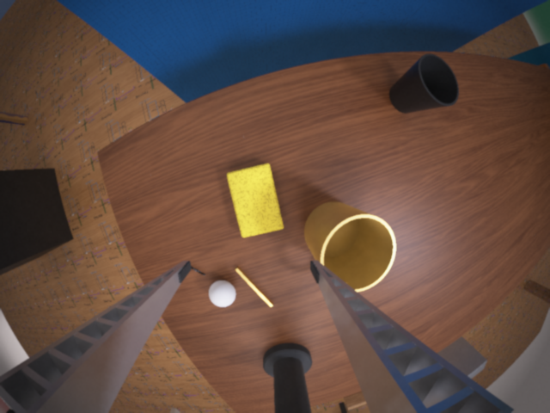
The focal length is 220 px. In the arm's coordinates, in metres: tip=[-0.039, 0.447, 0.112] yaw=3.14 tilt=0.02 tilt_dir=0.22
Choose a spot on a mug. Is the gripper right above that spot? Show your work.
Mug: at (351, 244)
Spot straight below the gripper: (259, 218)
Error right in the image ≈ 0.135 m
Error up in the image ≈ -0.046 m
Image right, in the arm's axes = (cos(yaw), sin(yaw)) = (cos(3.14), sin(3.14)) = (-1.000, 0.002)
Image up, in the arm's axes = (-sin(yaw), cos(yaw)) = (-0.002, -1.000)
Move = error right · image right + error up · image up = 0.135 · (-1.000, 0.002) + (-0.046) · (-0.002, -1.000) = (-0.135, 0.046) m
Goal = tip + move = (-0.039, 0.447) + (-0.135, 0.046) = (-0.174, 0.493) m
Distance to move = √((-0.135)² + 0.046²) = 0.143 m
Lined up (within 0.02 m)? 0.143 ≥ 0.02, so no
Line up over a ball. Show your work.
Ball: at (222, 293)
Spot straight below the gripper: (259, 218)
Error right in the image ≈ -0.053 m
Error up in the image ≈ -0.104 m
Image right, in the arm's axes = (cos(yaw), sin(yaw)) = (cos(3.14), sin(3.14)) = (-1.000, 0.002)
Image up, in the arm's axes = (-sin(yaw), cos(yaw)) = (-0.002, -1.000)
Move = error right · image right + error up · image up = -0.053 · (-1.000, 0.002) + (-0.104) · (-0.002, -1.000) = (0.053, 0.104) m
Goal = tip + move = (-0.039, 0.447) + (0.053, 0.104) = (0.014, 0.551) m
Distance to move = √(0.053² + 0.104²) = 0.117 m
Lined up to begin with (within 0.02 m)? 0.117 ≥ 0.02, so no
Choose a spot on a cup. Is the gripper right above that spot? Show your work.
Cup: at (416, 91)
Spot straight below the gripper: (259, 218)
Error right in the image ≈ 0.197 m
Error up in the image ≈ 0.167 m
Image right, in the arm's axes = (cos(yaw), sin(yaw)) = (cos(3.14), sin(3.14)) = (-1.000, 0.002)
Image up, in the arm's axes = (-sin(yaw), cos(yaw)) = (-0.002, -1.000)
Move = error right · image right + error up · image up = 0.197 · (-1.000, 0.002) + 0.167 · (-0.002, -1.000) = (-0.197, -0.167) m
Goal = tip + move = (-0.039, 0.447) + (-0.197, -0.167) = (-0.236, 0.280) m
Distance to move = √((-0.197)² + (-0.167)²) = 0.258 m
Lined up (within 0.02 m)? 0.258 ≥ 0.02, so no
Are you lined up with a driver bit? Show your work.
Driver bit: at (253, 286)
Spot straight below the gripper: (259, 218)
Error right in the image ≈ -0.011 m
Error up in the image ≈ -0.108 m
Image right, in the arm's axes = (cos(yaw), sin(yaw)) = (cos(3.14), sin(3.14)) = (-1.000, 0.002)
Image up, in the arm's axes = (-sin(yaw), cos(yaw)) = (-0.002, -1.000)
Move = error right · image right + error up · image up = -0.011 · (-1.000, 0.002) + (-0.108) · (-0.002, -1.000) = (0.011, 0.108) m
Goal = tip + move = (-0.039, 0.447) + (0.011, 0.108) = (-0.028, 0.555) m
Distance to move = √(0.011² + 0.108²) = 0.109 m
Lined up (within 0.02 m)? 0.109 ≥ 0.02, so no
